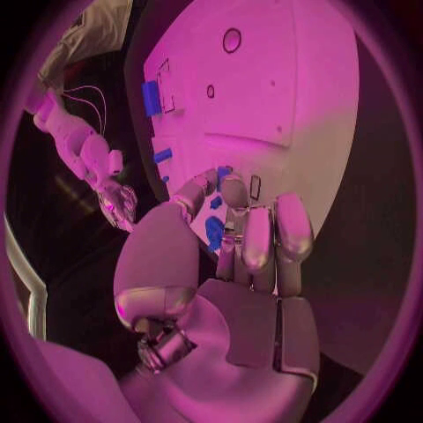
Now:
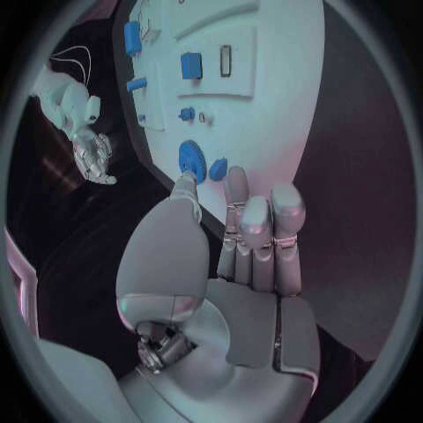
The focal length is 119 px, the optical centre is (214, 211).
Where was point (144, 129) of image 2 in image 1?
[166, 182]
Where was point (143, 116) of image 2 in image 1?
[167, 178]
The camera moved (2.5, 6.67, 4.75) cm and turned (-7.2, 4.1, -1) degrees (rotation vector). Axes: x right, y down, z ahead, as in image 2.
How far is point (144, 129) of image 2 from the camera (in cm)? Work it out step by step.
Same point in image 1: (166, 182)
Lens distortion: too large to triangulate
Depth ≈ 26.1 cm
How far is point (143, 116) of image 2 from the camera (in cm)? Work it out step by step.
Same point in image 1: (167, 178)
Lens distortion: too large to triangulate
Depth ≈ 20.3 cm
